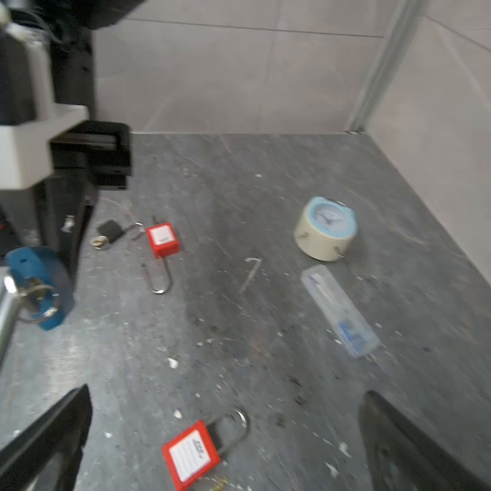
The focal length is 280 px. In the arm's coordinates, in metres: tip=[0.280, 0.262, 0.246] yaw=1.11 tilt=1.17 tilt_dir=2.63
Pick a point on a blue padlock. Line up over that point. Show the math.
Blue padlock: at (39, 273)
Where the gripper would land: (194, 461)
Error right in the picture ≈ -0.086 m
Error up in the picture ≈ 0.053 m
Picture right, in the arm's axes = (cos(yaw), sin(yaw)) = (cos(1.11), sin(1.11)) = (0.445, 0.896)
Picture up, in the arm's axes = (-sin(yaw), cos(yaw)) = (-0.896, 0.445)
Move = error right × picture right + error up × picture up = -0.086 × (0.445, 0.896) + 0.053 × (-0.896, 0.445) = (-0.086, -0.053) m
Goal = tip + move = (0.280, 0.262) + (-0.086, -0.053) = (0.194, 0.209) m
Length of the move = √((-0.086)² + (-0.053)²) = 0.101 m
Lined up before moving (within 0.02 m)? 0.101 ≥ 0.02, so no
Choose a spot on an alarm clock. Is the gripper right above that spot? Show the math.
Alarm clock: at (325, 230)
Where the gripper would land: (194, 461)
Error right in the picture ≈ 0.176 m
Error up in the picture ≈ 0.258 m
Picture right, in the arm's axes = (cos(yaw), sin(yaw)) = (cos(1.11), sin(1.11)) = (0.445, 0.896)
Picture up, in the arm's axes = (-sin(yaw), cos(yaw)) = (-0.896, 0.445)
Move = error right × picture right + error up × picture up = 0.176 × (0.445, 0.896) + 0.258 × (-0.896, 0.445) = (-0.153, 0.273) m
Goal = tip + move = (0.280, 0.262) + (-0.153, 0.273) = (0.127, 0.535) m
Length of the move = √((-0.153)² + 0.273²) = 0.313 m
Lined up (within 0.02 m)? 0.313 ≥ 0.02, so no
